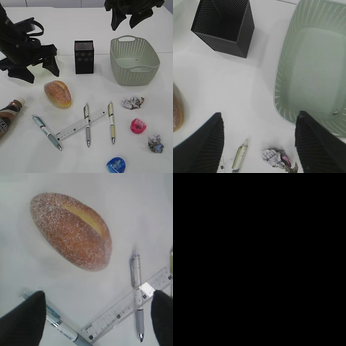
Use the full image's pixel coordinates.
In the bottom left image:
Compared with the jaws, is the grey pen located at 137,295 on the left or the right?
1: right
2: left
1
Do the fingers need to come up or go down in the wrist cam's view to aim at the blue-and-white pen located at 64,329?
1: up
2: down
2
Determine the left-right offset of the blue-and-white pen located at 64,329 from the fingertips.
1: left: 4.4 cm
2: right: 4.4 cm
1
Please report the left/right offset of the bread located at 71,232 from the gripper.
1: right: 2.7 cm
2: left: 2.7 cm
2
